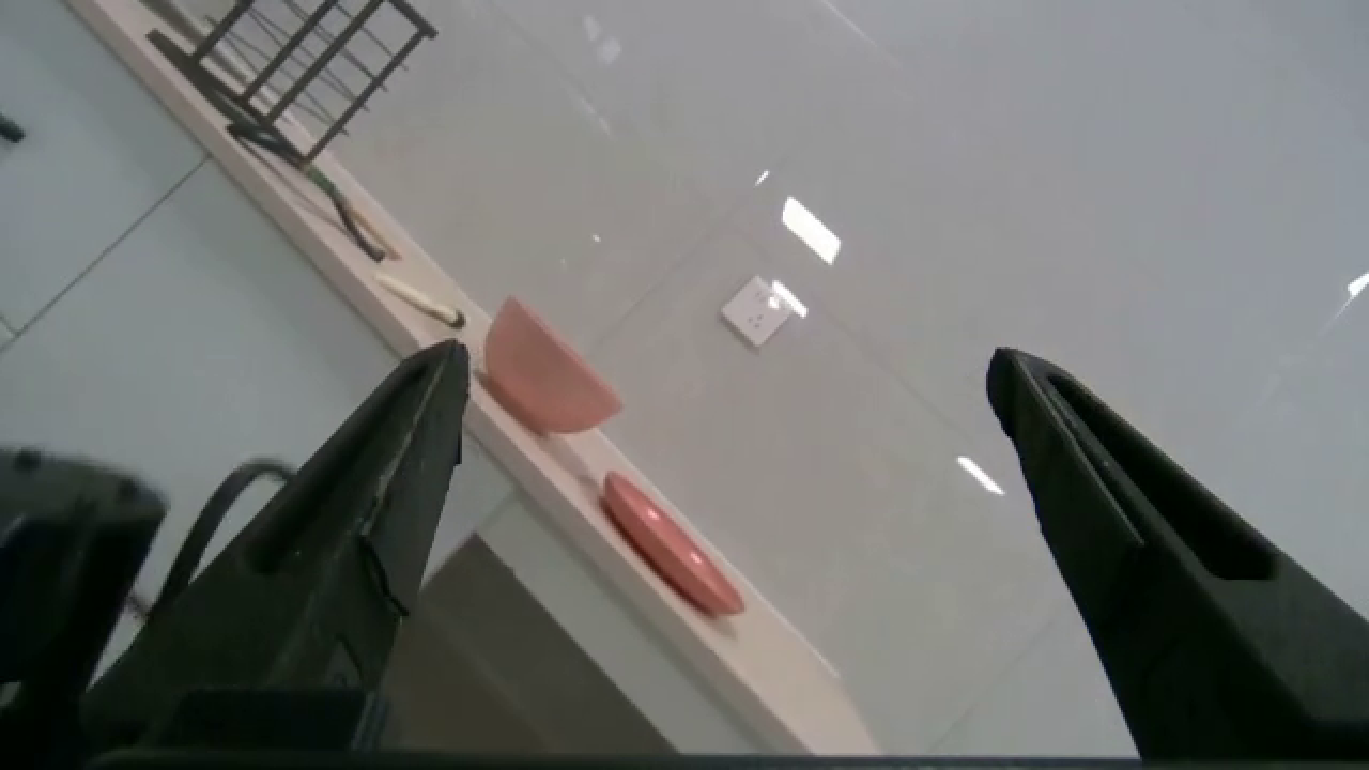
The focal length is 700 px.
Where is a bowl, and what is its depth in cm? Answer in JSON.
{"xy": [544, 383], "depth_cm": 56.6}
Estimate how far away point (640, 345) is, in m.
1.109
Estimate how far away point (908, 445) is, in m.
1.043
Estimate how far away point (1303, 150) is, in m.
1.039
